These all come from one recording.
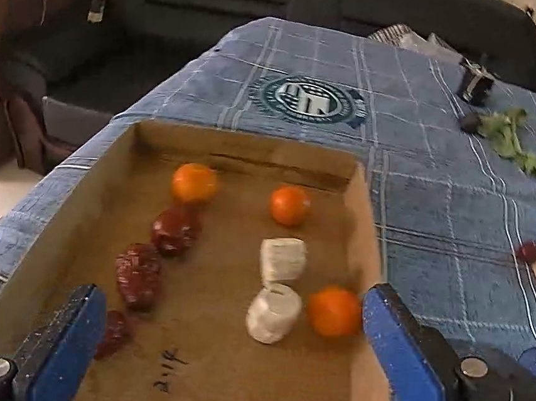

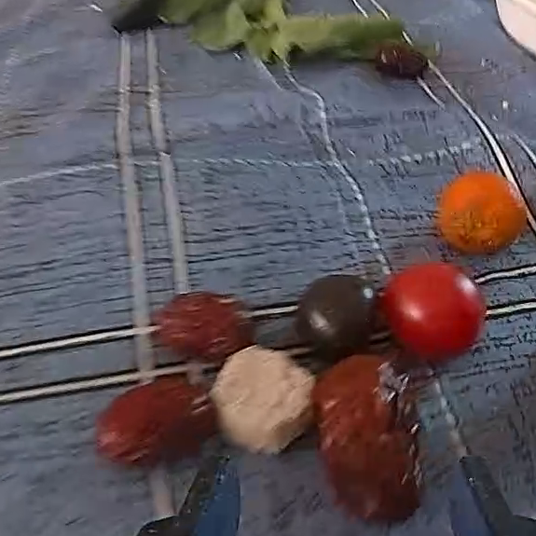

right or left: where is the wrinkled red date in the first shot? left
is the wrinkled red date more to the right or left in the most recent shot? left
